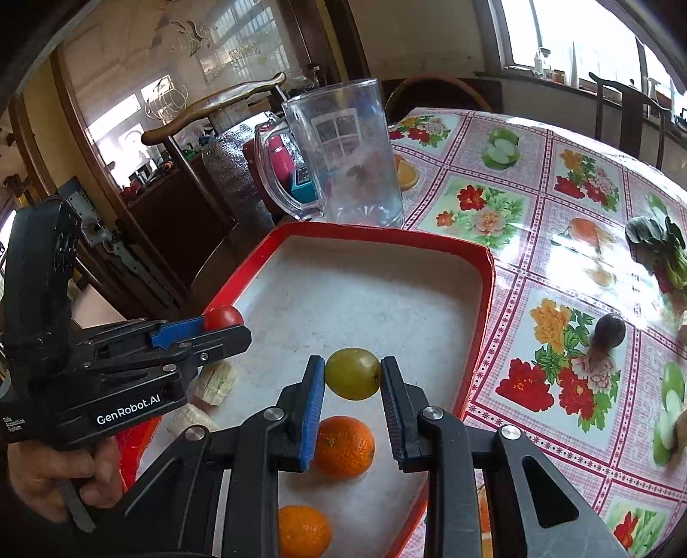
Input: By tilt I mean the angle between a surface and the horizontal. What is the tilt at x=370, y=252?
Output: Approximately 31 degrees
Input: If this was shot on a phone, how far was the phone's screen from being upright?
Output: Approximately 44 degrees
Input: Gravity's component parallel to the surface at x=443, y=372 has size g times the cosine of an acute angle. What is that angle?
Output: Approximately 89 degrees
